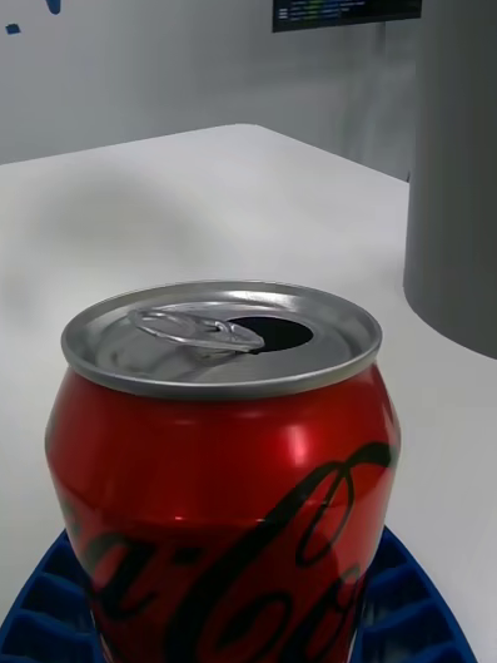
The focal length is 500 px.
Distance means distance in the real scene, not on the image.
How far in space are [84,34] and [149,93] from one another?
0.202 meters

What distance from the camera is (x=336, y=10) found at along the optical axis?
1265 millimetres

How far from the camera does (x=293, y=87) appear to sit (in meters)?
1.493

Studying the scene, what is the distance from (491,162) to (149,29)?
4.141 feet

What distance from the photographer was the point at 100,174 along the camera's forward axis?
1.960 feet

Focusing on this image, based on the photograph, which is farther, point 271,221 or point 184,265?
point 271,221

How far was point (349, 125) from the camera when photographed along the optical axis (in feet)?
5.417

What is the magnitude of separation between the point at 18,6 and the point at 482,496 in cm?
134.2

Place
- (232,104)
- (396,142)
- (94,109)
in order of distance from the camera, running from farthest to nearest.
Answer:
(396,142), (232,104), (94,109)

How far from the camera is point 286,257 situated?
40.5 cm

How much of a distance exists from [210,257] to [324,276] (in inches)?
3.78

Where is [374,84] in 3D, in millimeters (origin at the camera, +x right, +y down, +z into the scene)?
(404, -791, 1615)

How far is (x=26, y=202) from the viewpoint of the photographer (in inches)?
20.44

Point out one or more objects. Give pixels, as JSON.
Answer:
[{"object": "can", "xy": [219, 499]}]

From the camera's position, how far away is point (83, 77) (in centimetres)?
121.8

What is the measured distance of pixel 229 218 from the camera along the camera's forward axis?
478 mm

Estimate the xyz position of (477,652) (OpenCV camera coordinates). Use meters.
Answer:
(0.075, 0.106, 0.159)

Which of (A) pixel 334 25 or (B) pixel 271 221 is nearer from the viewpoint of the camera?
(B) pixel 271 221
